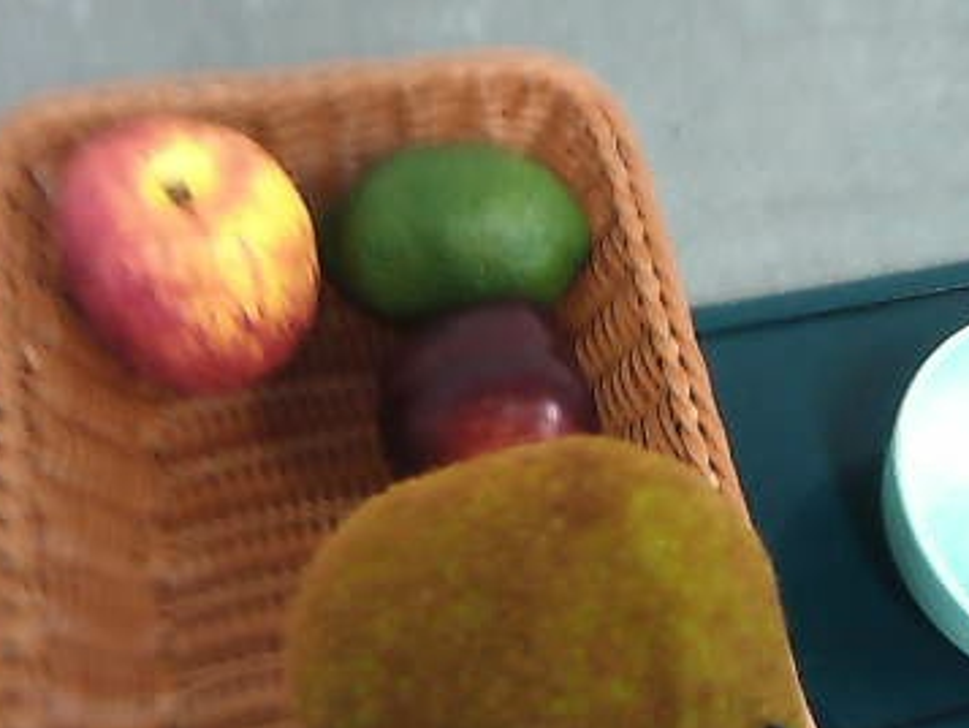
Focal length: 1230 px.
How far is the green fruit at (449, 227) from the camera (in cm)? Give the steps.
Actual size ≈ 7.4 cm
Edges: (338, 240), (580, 214)
Size in the image = √((580 - 338)² + (240 - 214)²) = 243 px
Distance = focal length × actual size / size in the image = 1230 × 7.4 / 243 = 37.5 cm
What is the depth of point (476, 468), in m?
0.124
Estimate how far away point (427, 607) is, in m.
0.111
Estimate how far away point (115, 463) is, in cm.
35.7
